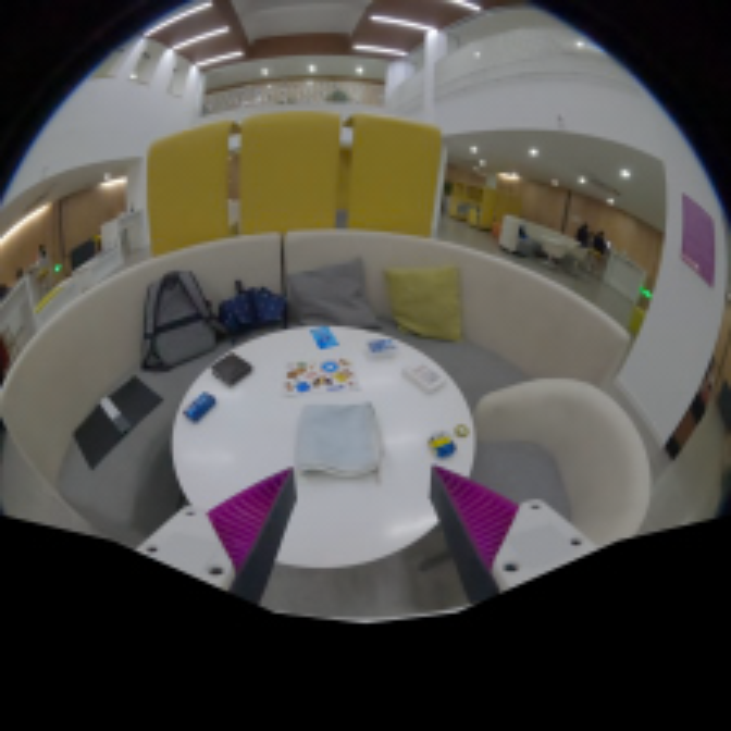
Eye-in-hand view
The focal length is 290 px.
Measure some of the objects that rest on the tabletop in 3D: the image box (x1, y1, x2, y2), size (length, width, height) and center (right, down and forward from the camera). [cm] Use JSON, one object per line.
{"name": "blue and yellow object", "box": [428, 431, 457, 460], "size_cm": [5.5, 5.5, 2.4], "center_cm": [18.3, 19.3, 64.9]}
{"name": "light blue folded cloth", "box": [294, 401, 382, 476], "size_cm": [19.8, 18.8, 1.8], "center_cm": [-6.3, 17.4, 65.2]}

